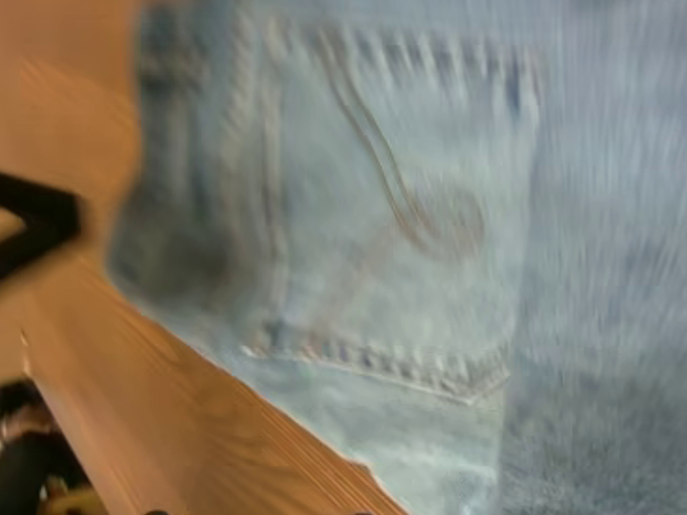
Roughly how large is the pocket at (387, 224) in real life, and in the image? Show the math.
True size ≈ 12.5 cm
Opposite edges: (372, 373), (407, 32)
Size in pixels = √((407 - 372)² + (373 - 32)²) = 343 px
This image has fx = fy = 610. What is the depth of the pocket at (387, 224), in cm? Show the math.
Distance from the camera = focal length · true size / size in pixels = 610 · 12.5 / 343 = 22.2 cm
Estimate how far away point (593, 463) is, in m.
0.188
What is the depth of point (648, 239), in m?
0.166
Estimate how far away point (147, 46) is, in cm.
30.1
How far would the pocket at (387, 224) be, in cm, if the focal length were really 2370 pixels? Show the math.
Distance from the camera = focal length · true size / size in pixels = 2370 · 12.5 / 343 = 86.4 cm
